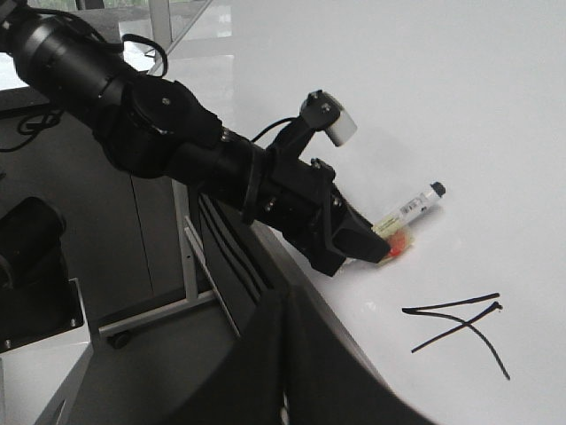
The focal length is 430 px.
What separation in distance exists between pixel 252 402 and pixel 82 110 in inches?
11.62

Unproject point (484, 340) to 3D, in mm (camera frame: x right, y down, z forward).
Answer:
(155, 98, 337)

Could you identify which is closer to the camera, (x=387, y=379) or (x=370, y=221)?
(x=387, y=379)

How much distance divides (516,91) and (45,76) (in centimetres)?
38.7

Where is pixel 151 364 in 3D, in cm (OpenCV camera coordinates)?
(-38.3, 44.2, 128.8)

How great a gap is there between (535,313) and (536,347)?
24 mm

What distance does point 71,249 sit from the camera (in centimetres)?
109.2

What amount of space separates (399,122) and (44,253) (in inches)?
15.70

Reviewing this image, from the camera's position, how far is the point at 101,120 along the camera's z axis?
0.307m

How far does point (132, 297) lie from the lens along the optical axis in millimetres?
1284

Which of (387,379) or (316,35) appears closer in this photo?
(387,379)

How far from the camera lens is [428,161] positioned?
0.424 meters

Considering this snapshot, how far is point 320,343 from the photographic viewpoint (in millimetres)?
84

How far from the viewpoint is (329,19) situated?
0.594 meters

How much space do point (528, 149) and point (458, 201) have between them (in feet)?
0.232

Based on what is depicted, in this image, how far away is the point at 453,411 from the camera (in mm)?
336

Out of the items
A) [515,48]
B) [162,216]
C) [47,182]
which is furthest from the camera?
[162,216]

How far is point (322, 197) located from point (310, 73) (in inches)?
11.31

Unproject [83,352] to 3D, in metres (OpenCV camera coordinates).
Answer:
(-0.227, 0.159, 0.503)

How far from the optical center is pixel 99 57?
0.303 meters

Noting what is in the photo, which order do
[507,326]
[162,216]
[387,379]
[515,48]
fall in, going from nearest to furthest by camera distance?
[507,326]
[387,379]
[515,48]
[162,216]

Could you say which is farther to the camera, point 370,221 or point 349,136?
point 370,221

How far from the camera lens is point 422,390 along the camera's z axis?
1.165 ft
